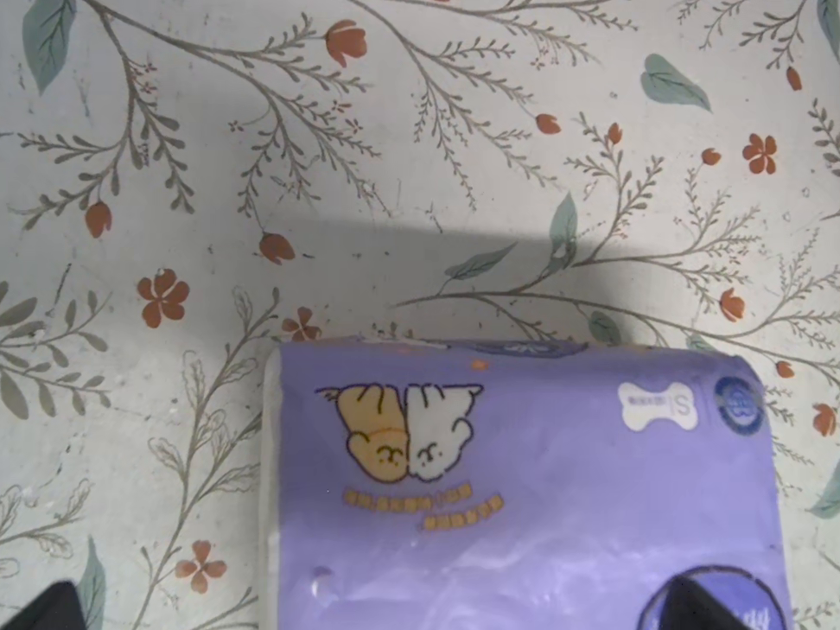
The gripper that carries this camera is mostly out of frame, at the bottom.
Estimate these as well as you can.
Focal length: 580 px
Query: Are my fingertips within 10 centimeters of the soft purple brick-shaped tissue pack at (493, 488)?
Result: yes
